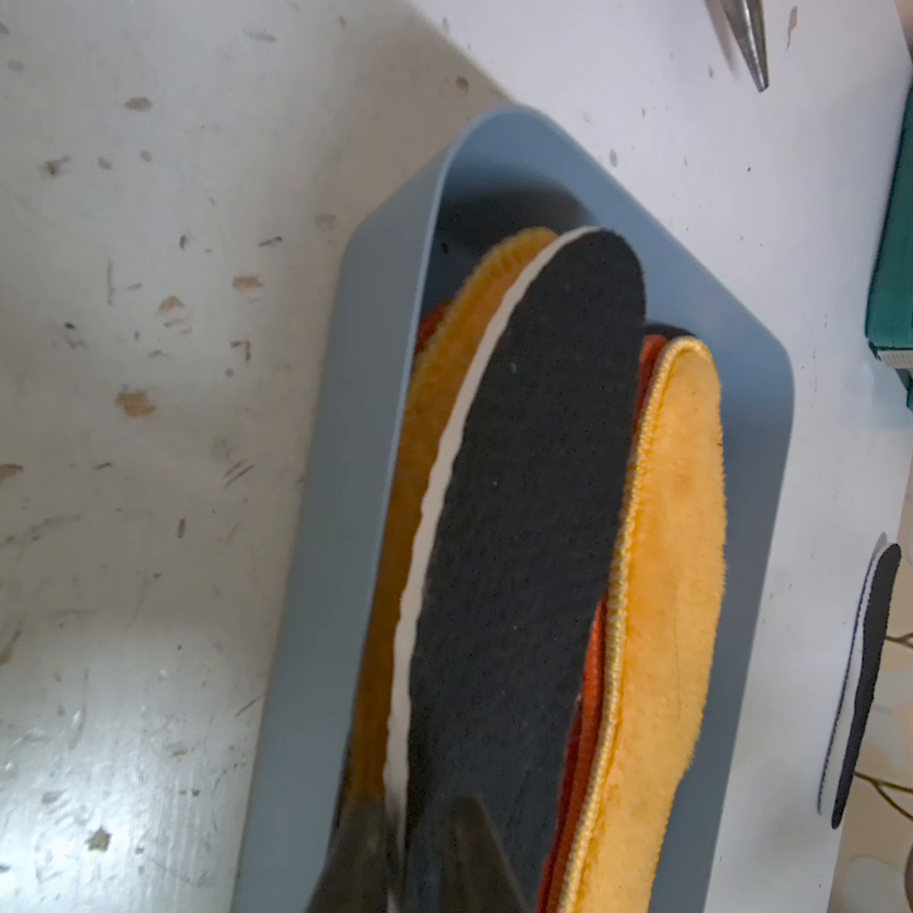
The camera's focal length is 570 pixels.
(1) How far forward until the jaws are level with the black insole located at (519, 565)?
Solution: Roughly 39 mm.
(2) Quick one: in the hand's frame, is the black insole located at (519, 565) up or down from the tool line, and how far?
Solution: Up: 23 mm.
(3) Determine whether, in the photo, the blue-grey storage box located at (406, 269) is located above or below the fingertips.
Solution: Above.
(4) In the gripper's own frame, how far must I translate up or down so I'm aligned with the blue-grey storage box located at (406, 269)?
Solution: Up: 78 mm.
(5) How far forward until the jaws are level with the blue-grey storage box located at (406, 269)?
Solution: Roughly 42 mm.
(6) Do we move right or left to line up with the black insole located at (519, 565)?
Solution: Right.
